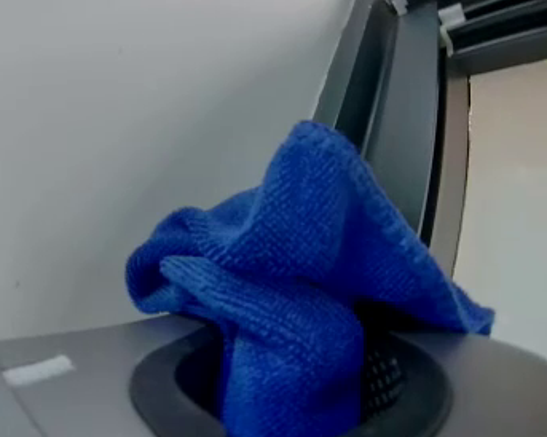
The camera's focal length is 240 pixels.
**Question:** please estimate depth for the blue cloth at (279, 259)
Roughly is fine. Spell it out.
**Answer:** Seven centimetres.

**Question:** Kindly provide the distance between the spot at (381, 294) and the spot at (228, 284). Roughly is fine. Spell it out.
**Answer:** Five centimetres.

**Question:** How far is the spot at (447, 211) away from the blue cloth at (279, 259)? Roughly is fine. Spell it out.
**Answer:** Eleven centimetres.

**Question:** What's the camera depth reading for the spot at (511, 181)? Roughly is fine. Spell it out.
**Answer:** Twelve centimetres.

